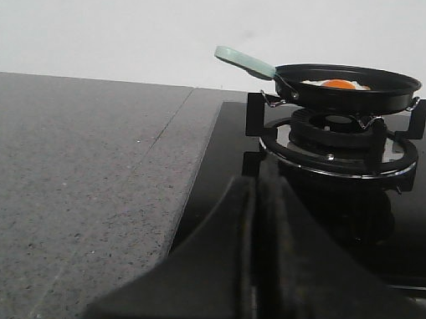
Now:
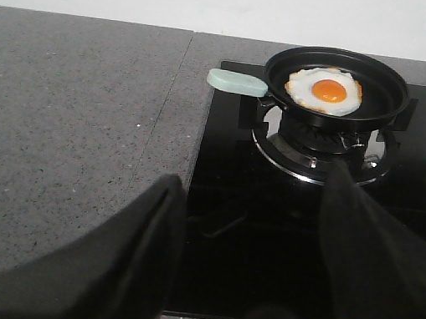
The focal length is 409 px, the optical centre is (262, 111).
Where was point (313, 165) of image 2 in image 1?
[330, 158]
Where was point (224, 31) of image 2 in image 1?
[224, 86]
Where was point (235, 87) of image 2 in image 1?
[244, 59]
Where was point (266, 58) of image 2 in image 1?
hidden
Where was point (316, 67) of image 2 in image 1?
[321, 80]
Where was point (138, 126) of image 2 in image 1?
[138, 141]
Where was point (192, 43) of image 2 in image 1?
[192, 93]
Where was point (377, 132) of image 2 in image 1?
[391, 141]
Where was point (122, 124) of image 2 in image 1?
[120, 140]
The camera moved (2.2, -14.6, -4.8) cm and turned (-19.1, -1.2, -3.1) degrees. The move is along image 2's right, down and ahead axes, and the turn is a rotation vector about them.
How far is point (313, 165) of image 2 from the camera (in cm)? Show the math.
Same point in image 1: (330, 158)
Lens distortion: small
Without the rotation = (330, 158) rotated by (19.1, 1.2, 3.1) degrees = (341, 24)
Shift in y = 24 − 165 = -141 px
Pixels from centre = 24 − 111 = -87 px
Depth = (focal length × move down − pixels from centre × move ahead) / shift = (409 × (-14.6) − (-87) × (-4.8)) / (-141) = (-5971.4 − 417.6) / (-141) = -6389 / (-141) = 45.3 cm
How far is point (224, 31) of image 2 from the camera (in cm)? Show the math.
Same point in image 1: (224, 86)
Lens distortion: small
Without the rotation = (224, 86) rotated by (19.1, 1.2, 3.1) degrees = (235, -61)
Shift in y = -61 − 31 = -92 px
Pixels from centre = -61 − 111 = -172 px
Depth = (focal length × move down − pixels from centre × move ahead) / shift = (409 × (-14.6) − (-172) × (-4.8)) / (-92) = (-5971.4 − 825.6) / (-92) = -6797 / (-92) = 73.9 cm
